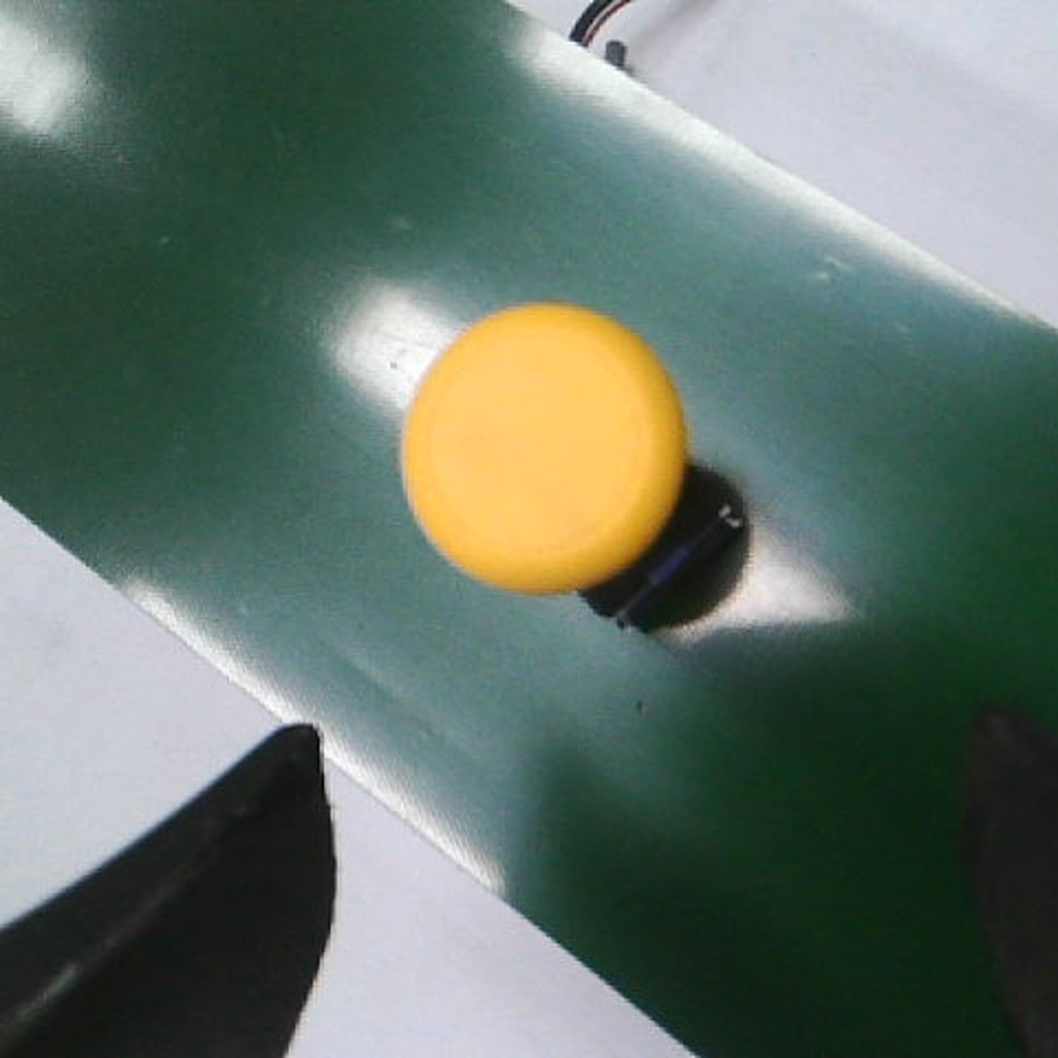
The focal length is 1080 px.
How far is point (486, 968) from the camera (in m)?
0.274
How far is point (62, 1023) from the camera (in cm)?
6.5
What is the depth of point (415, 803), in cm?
21.1
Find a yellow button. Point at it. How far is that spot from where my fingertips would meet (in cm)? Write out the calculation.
Where the fingertips would meet: pixel (669, 801), depth ≈ 11.7 cm
Yellow button: pixel (543, 435), depth ≈ 13.6 cm
Ahead = object depth - fingertip depth = 13.6 - 11.7 = 1.9 cm
Right of the fingertips ≈ -1.5 cm
Down from the fingertips ≈ -4.1 cm
Straight-line distance = √(ahead² + right² + down²) = √(1.9² + (-1.5)² + (-4.1)²) = 4.8 cm
